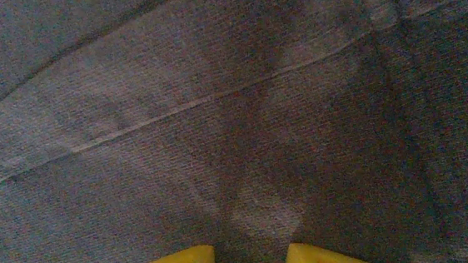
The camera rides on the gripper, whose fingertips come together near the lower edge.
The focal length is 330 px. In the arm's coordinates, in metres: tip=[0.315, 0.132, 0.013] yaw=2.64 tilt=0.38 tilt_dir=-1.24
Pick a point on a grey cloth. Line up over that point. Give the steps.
Grey cloth: at (316, 96)
Spot straight below the gripper: (255, 257)
Error right in the picture ≈ 0.016 m
Error up in the picture ≈ 0.046 m
Picture right, in the arm's axes = (cos(yaw), sin(yaw)) = (cos(2.64), sin(2.64)) = (-0.877, 0.481)
Picture up, in the arm's axes = (-sin(yaw), cos(yaw)) = (-0.481, -0.877)
Move = error right × picture right + error up × picture up = 0.016 × (-0.877, 0.481) + 0.046 × (-0.481, -0.877) = (-0.036, -0.033) m
Goal = tip + move = (0.315, 0.132) + (-0.036, -0.033) = (0.279, 0.099) m
Distance to move = √((-0.036)² + (-0.033)²) = 0.049 m
Lined up to begin with (within 0.02 m)? 0.049 ≥ 0.02, so no
